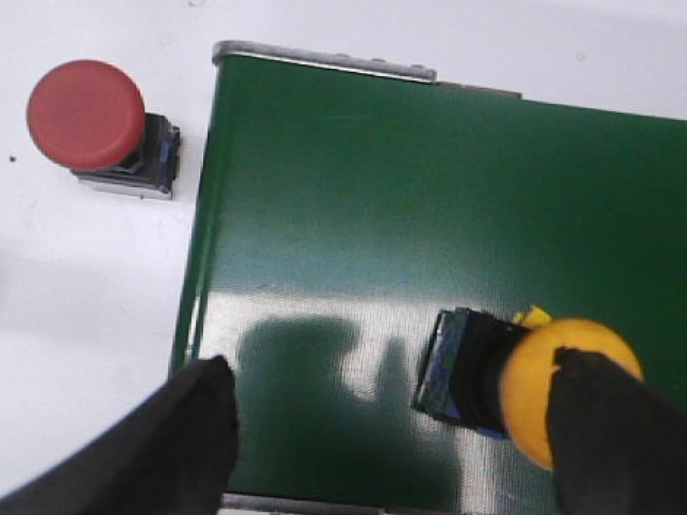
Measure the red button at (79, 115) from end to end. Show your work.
True size ≈ 3.8 cm
Edges: (27, 115), (143, 115)
Size in the image = 143 - 27 = 116 px
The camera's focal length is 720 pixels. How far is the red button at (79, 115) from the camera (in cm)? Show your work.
Distance = focal length * true size / size in the image = 720 * 3.8 / 116 = 23.6 cm
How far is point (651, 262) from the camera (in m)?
0.264
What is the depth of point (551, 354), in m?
0.158
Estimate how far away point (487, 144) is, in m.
0.264
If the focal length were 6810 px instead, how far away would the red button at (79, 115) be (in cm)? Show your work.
Distance = focal length * true size / size in the image = 6810 * 3.8 / 116 = 223.1 cm
